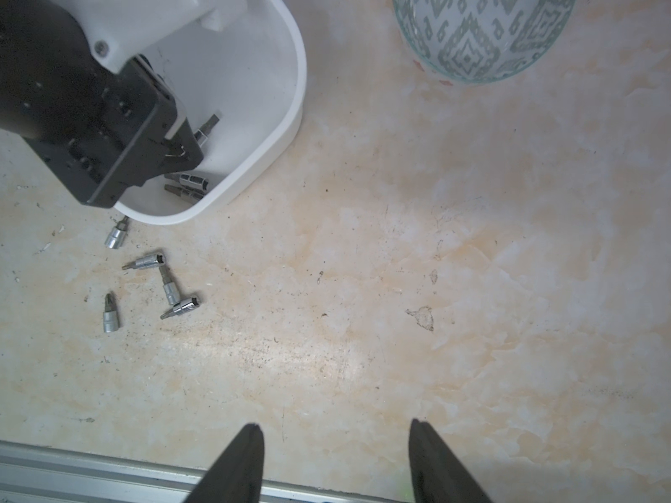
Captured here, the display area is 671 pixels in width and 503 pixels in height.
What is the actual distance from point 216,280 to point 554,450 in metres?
0.363

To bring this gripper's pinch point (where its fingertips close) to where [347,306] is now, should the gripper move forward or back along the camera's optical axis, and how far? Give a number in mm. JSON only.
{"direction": "forward", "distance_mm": 167}

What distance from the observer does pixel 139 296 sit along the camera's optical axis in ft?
0.867

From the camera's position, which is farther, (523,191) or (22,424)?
(22,424)

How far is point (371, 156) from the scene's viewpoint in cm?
24.9

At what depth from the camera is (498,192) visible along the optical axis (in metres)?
0.249

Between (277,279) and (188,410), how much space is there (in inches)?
6.05

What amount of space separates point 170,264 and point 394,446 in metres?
0.270

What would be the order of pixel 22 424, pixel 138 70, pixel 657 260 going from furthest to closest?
1. pixel 22 424
2. pixel 657 260
3. pixel 138 70

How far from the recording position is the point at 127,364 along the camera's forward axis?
0.270m

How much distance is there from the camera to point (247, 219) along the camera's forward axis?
256 millimetres

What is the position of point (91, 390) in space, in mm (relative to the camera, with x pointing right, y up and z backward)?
(-241, -128, -273)

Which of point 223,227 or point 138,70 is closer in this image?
point 138,70

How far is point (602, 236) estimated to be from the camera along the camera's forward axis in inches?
9.85

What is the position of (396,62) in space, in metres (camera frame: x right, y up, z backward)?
(0.050, 0.146, -0.242)

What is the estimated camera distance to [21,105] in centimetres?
11.5

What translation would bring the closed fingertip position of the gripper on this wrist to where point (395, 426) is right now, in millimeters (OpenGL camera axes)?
(58, -105, -176)

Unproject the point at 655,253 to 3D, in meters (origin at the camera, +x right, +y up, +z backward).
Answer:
(0.286, -0.002, -0.250)

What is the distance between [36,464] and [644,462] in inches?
24.04

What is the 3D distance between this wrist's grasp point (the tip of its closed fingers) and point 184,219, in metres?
0.162

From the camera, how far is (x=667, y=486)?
0.268 meters

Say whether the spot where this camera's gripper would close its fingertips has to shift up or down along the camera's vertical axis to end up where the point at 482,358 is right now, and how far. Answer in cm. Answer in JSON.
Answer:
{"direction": "down", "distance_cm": 3.9}

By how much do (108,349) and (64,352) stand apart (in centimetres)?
4.3

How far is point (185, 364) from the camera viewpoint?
269 mm

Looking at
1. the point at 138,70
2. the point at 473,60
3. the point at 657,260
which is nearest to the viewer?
the point at 138,70

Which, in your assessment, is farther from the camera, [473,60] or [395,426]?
[395,426]

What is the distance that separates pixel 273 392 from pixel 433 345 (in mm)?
159
